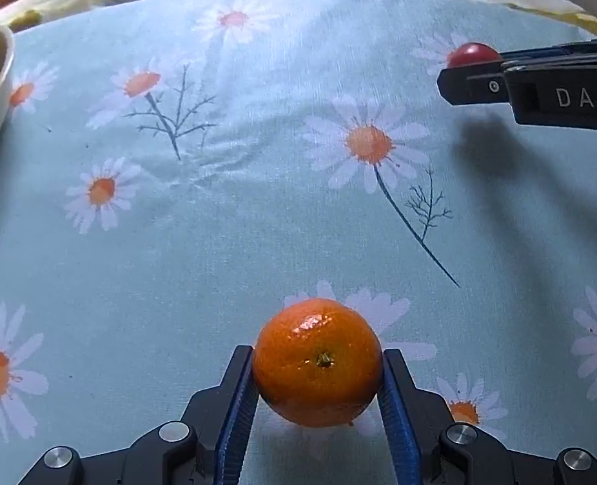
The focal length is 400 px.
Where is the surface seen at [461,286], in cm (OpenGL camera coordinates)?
(6.7, -1.8, -15.3)

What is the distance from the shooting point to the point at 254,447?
0.13 metres

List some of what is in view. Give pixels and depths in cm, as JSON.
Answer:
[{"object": "orange mandarin", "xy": [317, 360], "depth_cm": 9.7}, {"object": "light blue daisy cloth", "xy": [258, 186], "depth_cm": 17.3}]

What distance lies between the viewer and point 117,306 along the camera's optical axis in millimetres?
149

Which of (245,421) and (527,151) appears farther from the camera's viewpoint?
(527,151)

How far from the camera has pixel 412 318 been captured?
5.81 inches

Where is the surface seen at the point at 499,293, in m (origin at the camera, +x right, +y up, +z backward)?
(0.084, -0.021, -0.151)

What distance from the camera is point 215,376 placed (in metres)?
0.14

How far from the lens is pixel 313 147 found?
0.596 feet

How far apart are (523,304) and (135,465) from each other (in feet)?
0.51

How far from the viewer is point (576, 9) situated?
47.7 centimetres

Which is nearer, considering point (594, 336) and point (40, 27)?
point (594, 336)

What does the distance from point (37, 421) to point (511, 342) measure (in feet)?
0.66

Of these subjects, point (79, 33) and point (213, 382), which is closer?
point (213, 382)

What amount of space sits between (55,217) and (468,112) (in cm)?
21.9

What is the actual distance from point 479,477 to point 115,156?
0.20 meters

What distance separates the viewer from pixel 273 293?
152mm

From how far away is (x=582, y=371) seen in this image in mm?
135
